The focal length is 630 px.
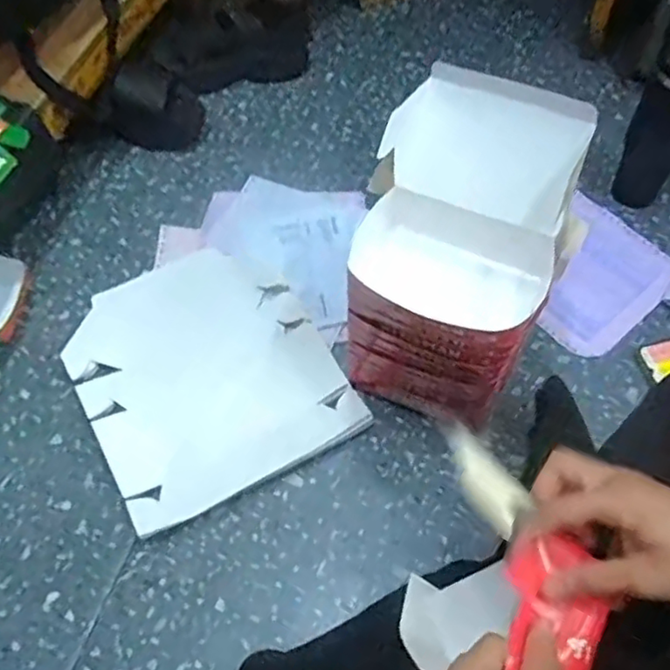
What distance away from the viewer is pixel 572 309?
33.58 inches

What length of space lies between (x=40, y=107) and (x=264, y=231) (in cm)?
33.1

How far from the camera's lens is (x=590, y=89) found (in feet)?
3.620

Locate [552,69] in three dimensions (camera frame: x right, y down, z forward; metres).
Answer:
(0.398, -0.478, 1.147)

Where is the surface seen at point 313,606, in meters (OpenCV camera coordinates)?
(-0.022, 0.296, 0.677)

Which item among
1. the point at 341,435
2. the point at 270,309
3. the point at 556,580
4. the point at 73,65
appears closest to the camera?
the point at 556,580

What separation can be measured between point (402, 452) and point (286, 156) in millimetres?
547

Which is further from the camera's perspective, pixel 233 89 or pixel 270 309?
pixel 233 89

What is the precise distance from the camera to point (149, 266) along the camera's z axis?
3.123ft

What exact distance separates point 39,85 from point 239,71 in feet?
1.150

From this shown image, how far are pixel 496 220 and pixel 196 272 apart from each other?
1.529 feet

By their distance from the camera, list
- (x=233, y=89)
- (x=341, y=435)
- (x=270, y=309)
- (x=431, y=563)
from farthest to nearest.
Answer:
(x=233, y=89), (x=270, y=309), (x=341, y=435), (x=431, y=563)

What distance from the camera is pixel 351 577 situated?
0.688 metres

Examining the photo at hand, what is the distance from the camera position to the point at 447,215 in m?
0.653

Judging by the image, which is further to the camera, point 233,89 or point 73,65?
point 233,89

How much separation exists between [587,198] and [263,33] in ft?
2.107

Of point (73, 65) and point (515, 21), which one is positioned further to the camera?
point (515, 21)

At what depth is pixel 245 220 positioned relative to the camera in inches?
39.07

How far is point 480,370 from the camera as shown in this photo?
0.633 metres

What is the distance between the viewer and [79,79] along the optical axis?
3.263ft

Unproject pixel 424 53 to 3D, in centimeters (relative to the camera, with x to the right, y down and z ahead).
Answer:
(17.2, -51.4, 119.7)

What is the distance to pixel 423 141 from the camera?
2.126 feet

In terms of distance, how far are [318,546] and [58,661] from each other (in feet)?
0.929
